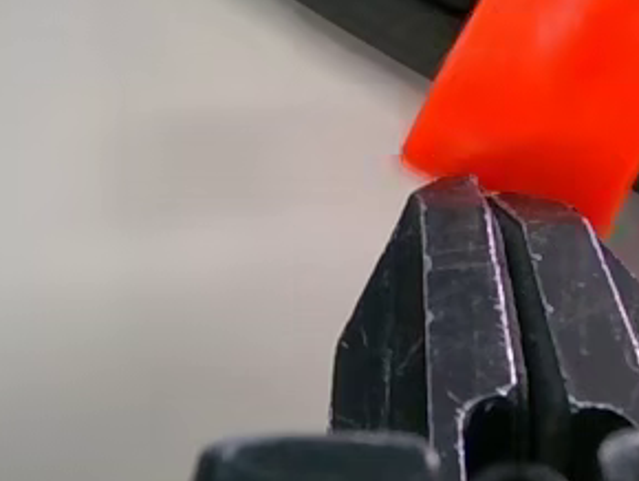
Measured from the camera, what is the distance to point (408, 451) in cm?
6.4

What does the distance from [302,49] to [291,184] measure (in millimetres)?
27

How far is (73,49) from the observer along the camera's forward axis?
6.54 inches

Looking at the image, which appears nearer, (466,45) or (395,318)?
(395,318)

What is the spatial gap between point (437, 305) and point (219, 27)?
0.353ft

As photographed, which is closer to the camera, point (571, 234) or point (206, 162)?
point (571, 234)

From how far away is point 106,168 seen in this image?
161 millimetres

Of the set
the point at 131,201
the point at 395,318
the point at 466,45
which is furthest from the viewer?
the point at 131,201

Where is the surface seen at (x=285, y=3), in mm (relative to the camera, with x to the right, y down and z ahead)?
(-6, -46, 166)

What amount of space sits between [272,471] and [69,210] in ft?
0.352

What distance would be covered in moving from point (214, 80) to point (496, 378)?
111 millimetres

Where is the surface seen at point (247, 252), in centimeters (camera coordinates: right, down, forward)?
(-1.2, 0.2, 15.6)

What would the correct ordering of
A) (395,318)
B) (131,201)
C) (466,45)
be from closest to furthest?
(395,318), (466,45), (131,201)

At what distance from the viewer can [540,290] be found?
0.077 metres

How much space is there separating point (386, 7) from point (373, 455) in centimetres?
9.2

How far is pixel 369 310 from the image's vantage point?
3.12 inches

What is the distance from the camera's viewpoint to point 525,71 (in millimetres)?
103

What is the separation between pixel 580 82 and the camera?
0.100 metres

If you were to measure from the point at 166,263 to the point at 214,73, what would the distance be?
0.037 meters

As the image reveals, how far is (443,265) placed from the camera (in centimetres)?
8.2

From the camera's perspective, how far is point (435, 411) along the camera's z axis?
65 millimetres

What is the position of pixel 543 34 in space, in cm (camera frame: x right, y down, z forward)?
(2.7, -2.5, 10.0)
